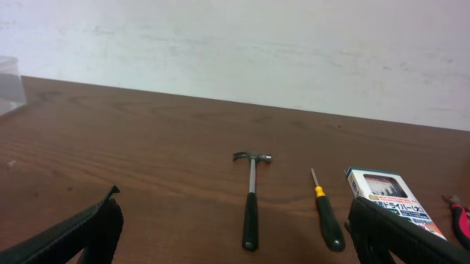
On which side, left or right, of the fingers is the screwdriver near x=332, y=232?
Right.
Does aligning the hand with the hammer near x=257, y=157 involve moving right? True or false?
True.
Moving forward 20 cm along where it's aimed, does the hand stay short of the hammer near x=257, y=157? True or false?
True.
In the wrist-mounted camera's frame, is an up or a down shift needed to point at the screwdriver near x=332, y=232?
Down.
How far forward of the tool tip is the screwdriver near x=332, y=232, along the tool axis, in cm?
13.5 cm.
